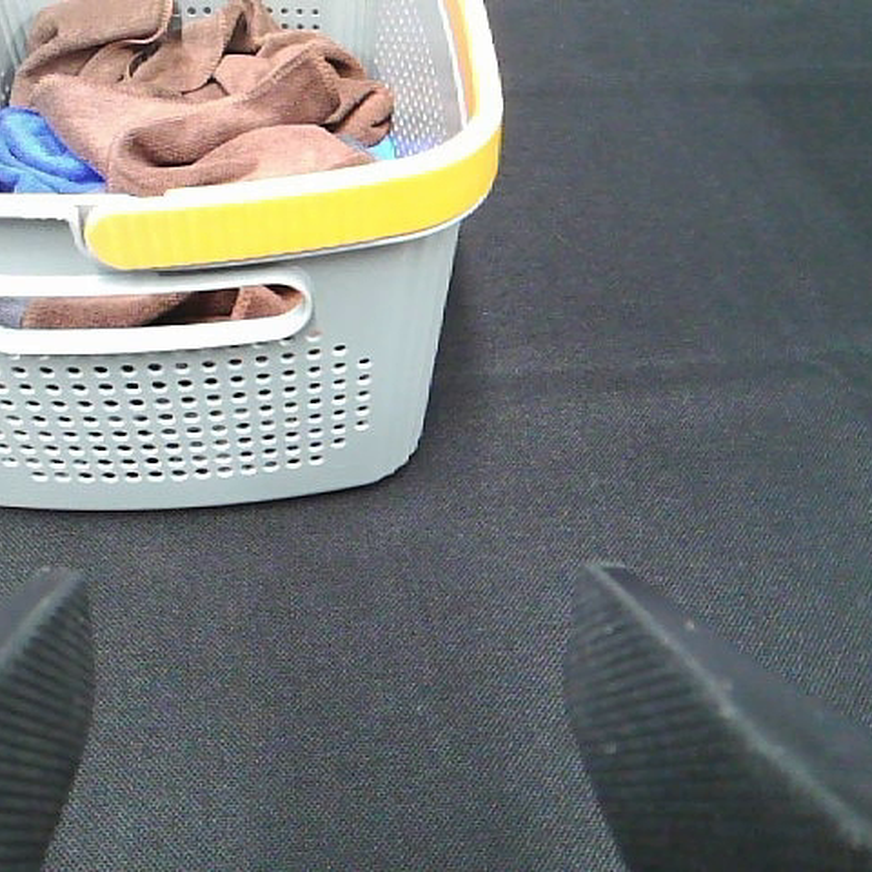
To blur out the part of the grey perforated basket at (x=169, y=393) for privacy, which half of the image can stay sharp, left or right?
right
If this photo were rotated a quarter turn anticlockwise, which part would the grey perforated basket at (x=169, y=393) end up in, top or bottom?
bottom
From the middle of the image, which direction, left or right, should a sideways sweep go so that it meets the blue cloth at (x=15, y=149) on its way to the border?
left
